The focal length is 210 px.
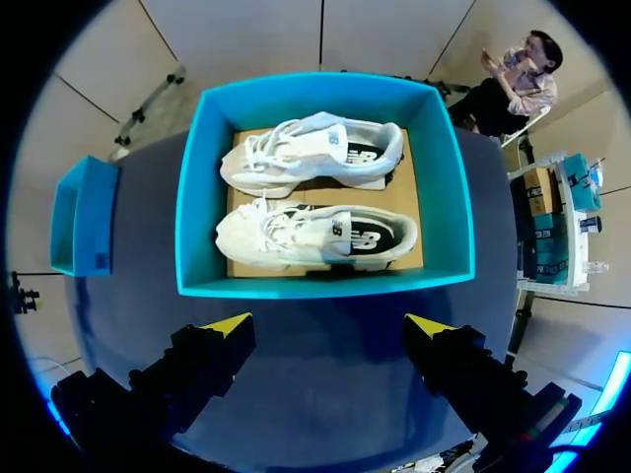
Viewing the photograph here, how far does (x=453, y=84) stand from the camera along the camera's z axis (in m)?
1.181

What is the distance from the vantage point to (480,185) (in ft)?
1.238

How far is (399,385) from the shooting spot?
1.117 feet

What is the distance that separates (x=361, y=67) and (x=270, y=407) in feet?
5.765

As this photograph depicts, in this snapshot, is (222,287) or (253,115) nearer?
(222,287)

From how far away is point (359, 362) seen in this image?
34.0 centimetres

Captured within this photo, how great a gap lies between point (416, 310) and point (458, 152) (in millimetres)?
283

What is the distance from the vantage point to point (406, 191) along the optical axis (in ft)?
1.172

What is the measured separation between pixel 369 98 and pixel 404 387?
559mm

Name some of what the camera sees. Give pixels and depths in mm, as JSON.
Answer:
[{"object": "back shoe", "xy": [315, 152], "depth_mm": 252}, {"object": "shoebox", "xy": [325, 288], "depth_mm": 224}]

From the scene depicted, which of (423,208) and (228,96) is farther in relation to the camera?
(423,208)

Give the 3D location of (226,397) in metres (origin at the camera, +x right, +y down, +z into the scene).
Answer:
(-0.228, 0.343, 0.320)

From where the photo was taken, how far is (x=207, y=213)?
27.0 cm

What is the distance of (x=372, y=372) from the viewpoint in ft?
1.115

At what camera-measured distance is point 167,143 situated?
13.67 inches

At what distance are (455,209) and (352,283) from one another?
0.176 metres

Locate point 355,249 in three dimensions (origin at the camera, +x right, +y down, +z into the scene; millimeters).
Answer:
(38, 11, 299)

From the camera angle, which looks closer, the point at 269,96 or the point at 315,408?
the point at 269,96
